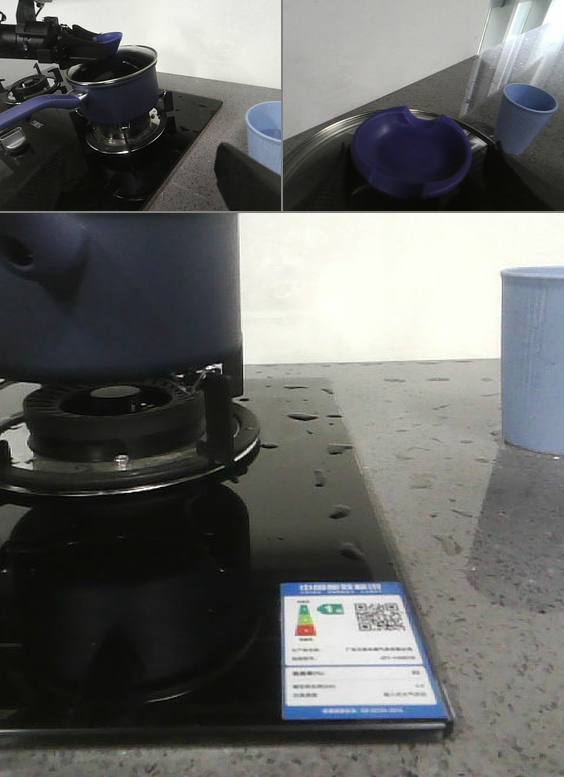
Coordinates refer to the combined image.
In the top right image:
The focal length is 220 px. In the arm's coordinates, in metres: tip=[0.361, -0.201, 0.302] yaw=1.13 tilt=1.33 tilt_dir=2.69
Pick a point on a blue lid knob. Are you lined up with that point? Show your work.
Blue lid knob: pixel (410, 153)
Going straight down, the gripper lands at: (422, 158)
Error right in the picture ≈ -0.006 m
Error up in the picture ≈ -0.001 m
Picture right, in the arm's axes = (cos(yaw), sin(yaw)) = (cos(1.13), sin(1.13)) = (0.427, 0.904)
Picture up, in the arm's axes = (-sin(yaw), cos(yaw)) = (-0.904, 0.427)
Move = error right · picture right + error up · picture up = -0.006 · (0.427, 0.904) + (-0.001) · (-0.904, 0.427) = (-0.002, -0.006) m
New position = tip + move = (0.361, -0.201) + (-0.002, -0.006) = (0.359, -0.207) m
Distance to move = √((-0.002)² + (-0.006)²) = 0.006 m
Lined up (within 0.02 m)? 0.006 < 0.02, so yes
